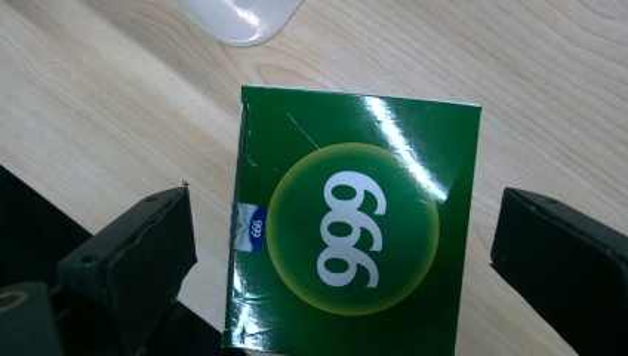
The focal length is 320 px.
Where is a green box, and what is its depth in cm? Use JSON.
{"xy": [356, 162], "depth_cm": 9.9}
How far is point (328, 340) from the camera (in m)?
0.102
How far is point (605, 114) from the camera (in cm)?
17.0
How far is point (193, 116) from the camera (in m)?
0.180
